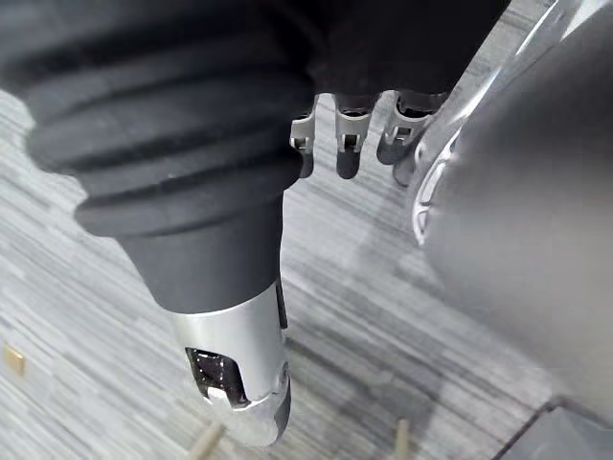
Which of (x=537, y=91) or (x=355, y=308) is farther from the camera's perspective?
(x=355, y=308)

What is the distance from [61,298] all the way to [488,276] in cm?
124.6

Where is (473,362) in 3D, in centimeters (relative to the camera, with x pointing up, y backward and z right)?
(-26.0, -61.4, 37.1)

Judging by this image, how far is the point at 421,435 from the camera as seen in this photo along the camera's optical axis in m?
0.68

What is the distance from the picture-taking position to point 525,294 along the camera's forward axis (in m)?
0.09

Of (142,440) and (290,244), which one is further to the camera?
(142,440)

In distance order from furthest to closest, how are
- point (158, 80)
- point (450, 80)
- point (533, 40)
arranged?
point (533, 40)
point (450, 80)
point (158, 80)

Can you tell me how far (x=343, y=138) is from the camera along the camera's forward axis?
15.9 centimetres

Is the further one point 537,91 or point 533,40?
point 533,40

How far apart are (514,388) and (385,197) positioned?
18.89 inches

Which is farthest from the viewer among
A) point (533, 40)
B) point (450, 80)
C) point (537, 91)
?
point (533, 40)

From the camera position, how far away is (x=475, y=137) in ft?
0.29

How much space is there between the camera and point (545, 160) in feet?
0.21

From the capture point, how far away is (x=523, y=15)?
19.10 inches

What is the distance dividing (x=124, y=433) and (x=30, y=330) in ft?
1.71

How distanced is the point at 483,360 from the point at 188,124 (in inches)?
29.31

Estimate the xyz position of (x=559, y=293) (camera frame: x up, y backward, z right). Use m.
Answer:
(-0.015, -0.081, 0.074)

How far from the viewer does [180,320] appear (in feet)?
0.21

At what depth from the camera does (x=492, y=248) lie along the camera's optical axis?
0.09 m

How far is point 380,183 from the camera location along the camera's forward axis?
0.60m

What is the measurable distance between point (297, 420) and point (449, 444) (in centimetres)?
37.1

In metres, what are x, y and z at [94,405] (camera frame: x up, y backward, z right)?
(-0.605, -1.053, -0.747)

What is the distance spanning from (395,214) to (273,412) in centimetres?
57.0
